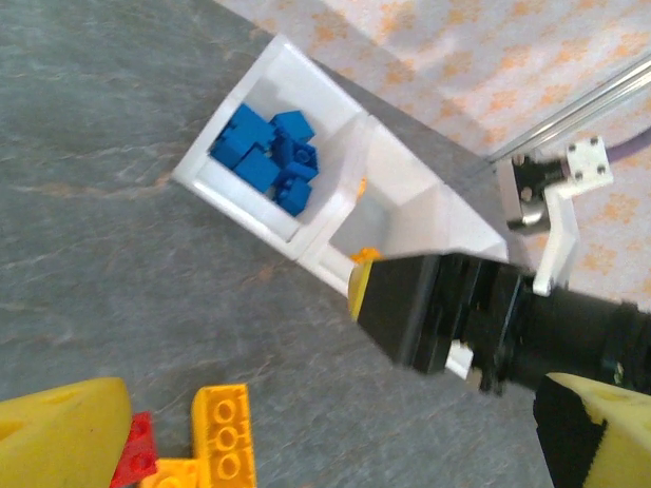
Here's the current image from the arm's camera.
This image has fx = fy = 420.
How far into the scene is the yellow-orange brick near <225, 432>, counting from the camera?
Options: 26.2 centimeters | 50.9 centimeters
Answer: 26.2 centimeters
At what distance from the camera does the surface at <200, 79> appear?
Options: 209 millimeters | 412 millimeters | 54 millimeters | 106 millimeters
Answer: 412 millimeters
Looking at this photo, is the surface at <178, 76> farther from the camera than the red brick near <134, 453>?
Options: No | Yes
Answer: Yes
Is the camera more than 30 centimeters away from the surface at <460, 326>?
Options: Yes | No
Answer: No
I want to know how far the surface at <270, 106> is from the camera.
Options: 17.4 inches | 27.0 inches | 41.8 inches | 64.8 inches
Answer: 17.4 inches
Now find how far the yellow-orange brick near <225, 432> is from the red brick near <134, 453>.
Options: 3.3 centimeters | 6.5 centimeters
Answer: 6.5 centimeters
